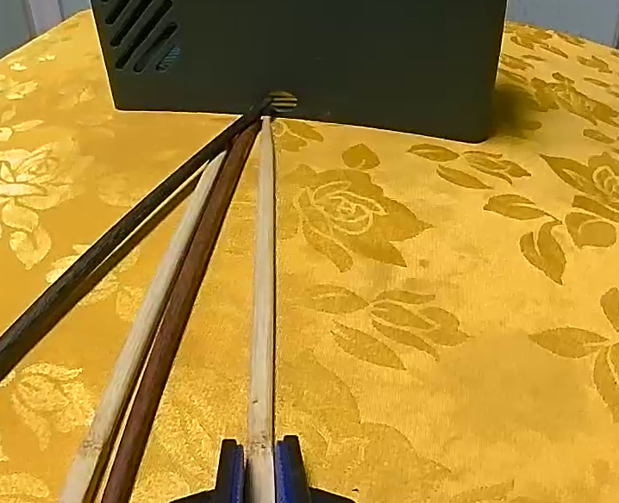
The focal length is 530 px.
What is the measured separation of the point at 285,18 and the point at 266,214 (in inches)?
4.08

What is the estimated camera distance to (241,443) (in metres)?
0.130

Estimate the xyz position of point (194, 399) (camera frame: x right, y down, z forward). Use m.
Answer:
(-0.032, 0.041, 0.140)

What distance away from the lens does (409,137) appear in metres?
0.258

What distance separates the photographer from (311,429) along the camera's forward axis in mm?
134

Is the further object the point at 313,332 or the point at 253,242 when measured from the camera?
the point at 253,242

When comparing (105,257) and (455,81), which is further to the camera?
(455,81)

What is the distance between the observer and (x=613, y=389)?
14.3 centimetres

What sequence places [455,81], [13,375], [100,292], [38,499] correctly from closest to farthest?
[38,499], [13,375], [100,292], [455,81]

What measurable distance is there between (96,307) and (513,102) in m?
0.261

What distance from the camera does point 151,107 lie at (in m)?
0.286

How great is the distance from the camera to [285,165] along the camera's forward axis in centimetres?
23.5

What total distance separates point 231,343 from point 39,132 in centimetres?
20.4

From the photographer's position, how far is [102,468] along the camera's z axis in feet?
0.395

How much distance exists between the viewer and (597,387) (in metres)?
0.144

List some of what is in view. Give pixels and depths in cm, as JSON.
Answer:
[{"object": "pale bamboo chopstick", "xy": [261, 272], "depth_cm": 17.8}, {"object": "reddish-brown chopstick", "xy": [165, 343], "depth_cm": 15.3}]

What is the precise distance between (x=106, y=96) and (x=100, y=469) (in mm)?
255

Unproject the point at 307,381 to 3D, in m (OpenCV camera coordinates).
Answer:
(0.000, 0.036, 0.146)
